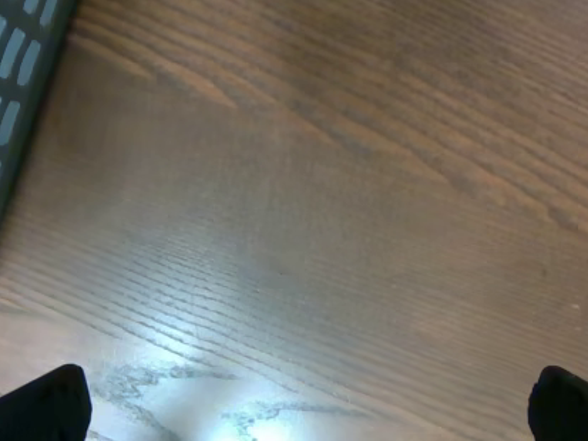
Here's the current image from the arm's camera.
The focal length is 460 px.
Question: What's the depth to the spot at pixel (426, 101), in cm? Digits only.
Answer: 33.2

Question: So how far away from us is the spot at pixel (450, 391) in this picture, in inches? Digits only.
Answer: 13.7

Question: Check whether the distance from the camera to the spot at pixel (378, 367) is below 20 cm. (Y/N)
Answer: N

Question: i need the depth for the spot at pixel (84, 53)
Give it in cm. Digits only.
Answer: 31.9

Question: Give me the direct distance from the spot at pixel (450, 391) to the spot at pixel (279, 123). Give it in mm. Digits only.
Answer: 240

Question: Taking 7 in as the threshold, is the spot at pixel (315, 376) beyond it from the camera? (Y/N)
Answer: Y

